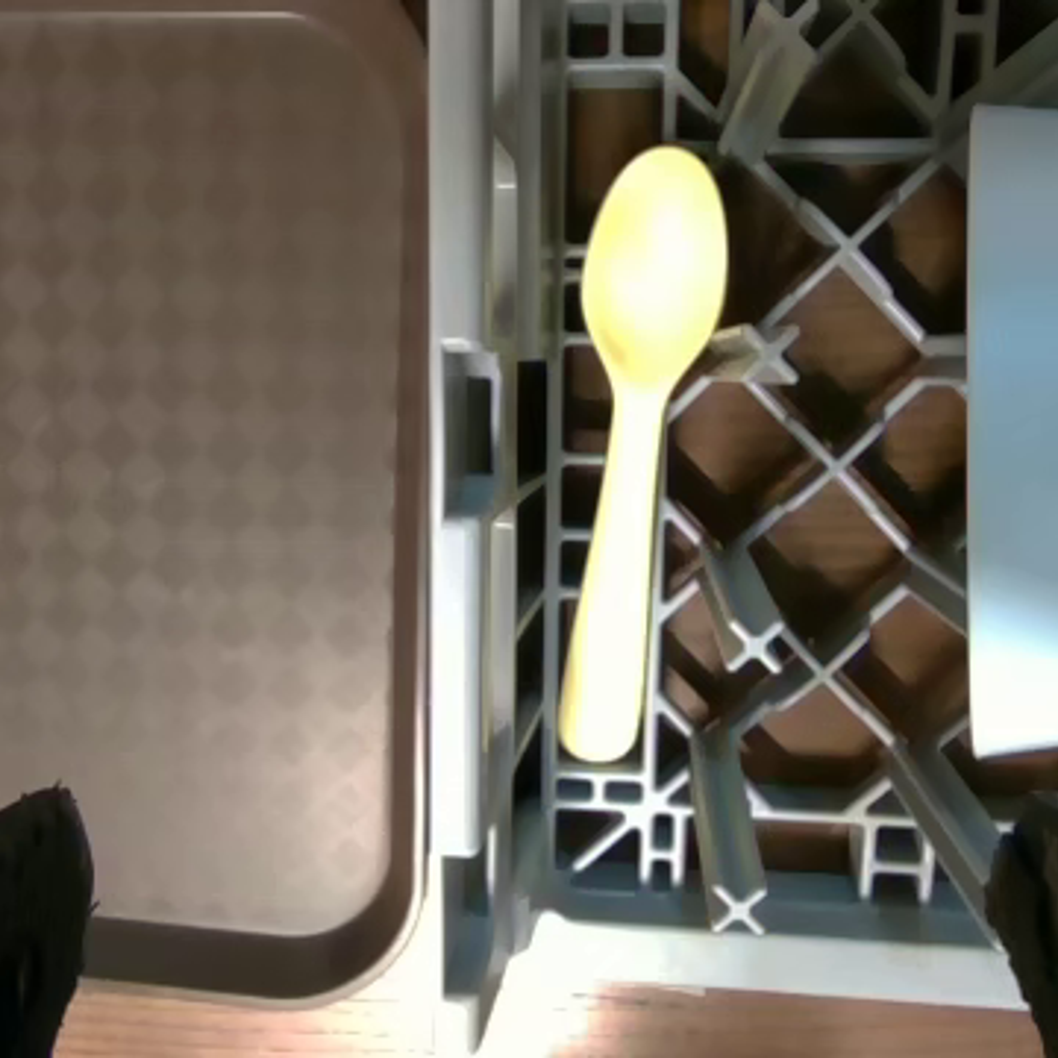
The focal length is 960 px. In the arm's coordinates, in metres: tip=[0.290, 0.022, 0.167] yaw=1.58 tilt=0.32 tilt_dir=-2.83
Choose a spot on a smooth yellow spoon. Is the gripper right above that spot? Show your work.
Smooth yellow spoon: at (653, 254)
Spot straight below the gripper: (592, 587)
Error right in the image: about 0.014 m
Error up in the image: about 0.080 m
Image right, in the arm's axes = (cos(yaw), sin(yaw)) = (cos(1.58), sin(1.58)) = (-0.009, 1.000)
Image up, in the arm's axes = (-sin(yaw), cos(yaw)) = (-1.000, -0.009)
Move = error right * image right + error up * image up = 0.014 * (-0.009, 1.000) + 0.080 * (-1.000, -0.009) = (-0.080, 0.013) m
New position = tip + move = (0.290, 0.022) + (-0.080, 0.013) = (0.210, 0.035) m
Distance to move = sqrt((-0.080)^2 + 0.013^2) = 0.081 m
Lined up (within 0.02 m)? 0.081 >= 0.02, so no
